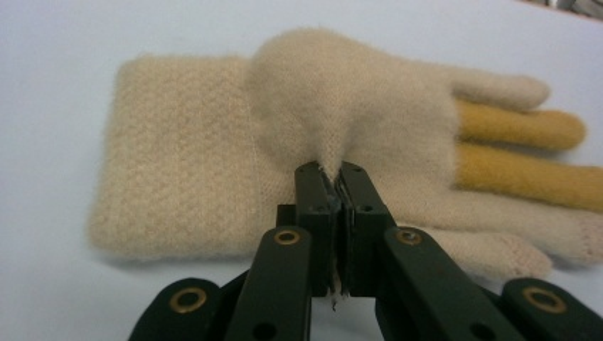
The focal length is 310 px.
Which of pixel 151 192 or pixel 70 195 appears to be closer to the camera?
pixel 151 192

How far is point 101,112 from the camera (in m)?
0.132

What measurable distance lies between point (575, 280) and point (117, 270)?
18.2 cm

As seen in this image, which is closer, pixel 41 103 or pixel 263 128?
pixel 263 128

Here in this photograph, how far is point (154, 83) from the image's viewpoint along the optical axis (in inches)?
3.94

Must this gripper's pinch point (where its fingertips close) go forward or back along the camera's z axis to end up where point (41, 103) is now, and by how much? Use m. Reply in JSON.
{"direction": "forward", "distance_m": 0.020}

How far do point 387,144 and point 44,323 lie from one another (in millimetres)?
122

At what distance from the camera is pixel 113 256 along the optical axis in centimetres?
8.8

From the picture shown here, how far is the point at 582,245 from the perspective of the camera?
122 mm

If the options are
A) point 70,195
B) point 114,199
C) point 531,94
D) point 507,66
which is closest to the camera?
point 114,199

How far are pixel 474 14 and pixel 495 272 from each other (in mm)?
183

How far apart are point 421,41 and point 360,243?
0.161 meters

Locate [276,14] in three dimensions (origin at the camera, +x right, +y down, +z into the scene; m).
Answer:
(-0.014, -0.088, 0.175)

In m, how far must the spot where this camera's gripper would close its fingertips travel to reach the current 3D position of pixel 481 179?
0.065

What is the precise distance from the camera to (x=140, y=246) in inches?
3.42

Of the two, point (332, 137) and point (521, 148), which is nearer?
point (332, 137)

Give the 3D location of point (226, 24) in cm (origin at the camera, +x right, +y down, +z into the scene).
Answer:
(-4.0, -7.9, 16.7)

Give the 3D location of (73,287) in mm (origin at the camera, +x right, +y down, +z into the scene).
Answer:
(-73, 38, 98)

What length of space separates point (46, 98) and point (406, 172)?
0.155m

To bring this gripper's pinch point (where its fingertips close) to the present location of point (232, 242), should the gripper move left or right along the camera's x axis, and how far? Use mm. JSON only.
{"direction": "left", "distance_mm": 29}

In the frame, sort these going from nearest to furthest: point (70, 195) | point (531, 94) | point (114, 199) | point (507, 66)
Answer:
point (114, 199) → point (70, 195) → point (531, 94) → point (507, 66)

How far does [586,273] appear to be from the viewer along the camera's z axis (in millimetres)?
139

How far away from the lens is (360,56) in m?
0.104

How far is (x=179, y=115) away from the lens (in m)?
0.098

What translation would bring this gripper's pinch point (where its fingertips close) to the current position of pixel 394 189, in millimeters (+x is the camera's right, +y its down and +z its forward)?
(25, 1, 0)

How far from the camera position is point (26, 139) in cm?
12.4
